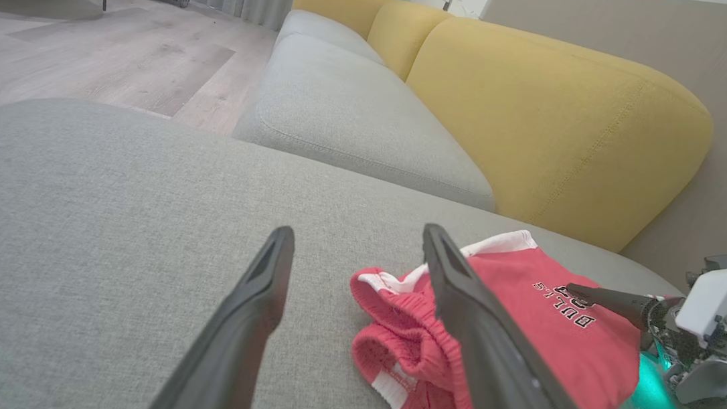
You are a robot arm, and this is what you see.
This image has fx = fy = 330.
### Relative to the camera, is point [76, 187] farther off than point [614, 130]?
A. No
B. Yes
A

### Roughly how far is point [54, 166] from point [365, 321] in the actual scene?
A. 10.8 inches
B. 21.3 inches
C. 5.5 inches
A

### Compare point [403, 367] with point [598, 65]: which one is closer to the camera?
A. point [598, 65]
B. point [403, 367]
B

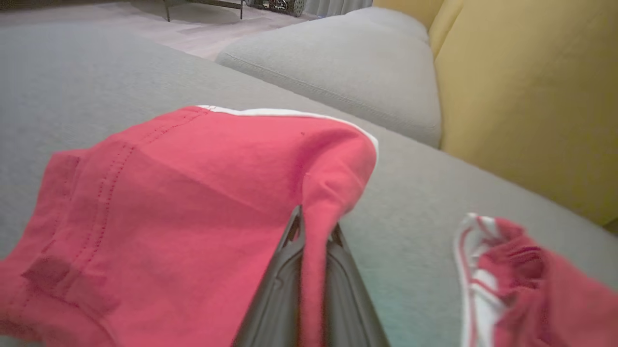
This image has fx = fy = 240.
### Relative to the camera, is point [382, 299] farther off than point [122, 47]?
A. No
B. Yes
A

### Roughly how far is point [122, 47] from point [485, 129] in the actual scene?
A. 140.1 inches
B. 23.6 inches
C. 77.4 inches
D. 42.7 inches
B

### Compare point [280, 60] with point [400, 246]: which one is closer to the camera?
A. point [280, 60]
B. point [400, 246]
B

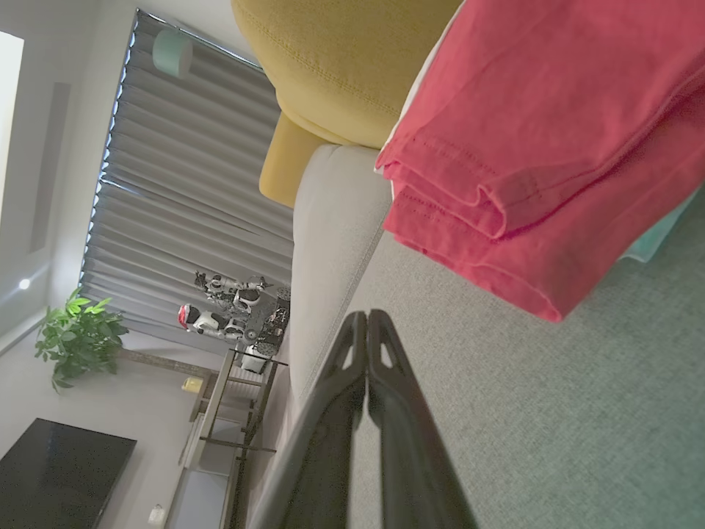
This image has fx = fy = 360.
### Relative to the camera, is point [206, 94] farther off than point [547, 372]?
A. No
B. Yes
B

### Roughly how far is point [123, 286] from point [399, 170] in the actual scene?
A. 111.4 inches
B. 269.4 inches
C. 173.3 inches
C

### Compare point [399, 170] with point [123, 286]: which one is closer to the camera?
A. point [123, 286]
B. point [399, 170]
B

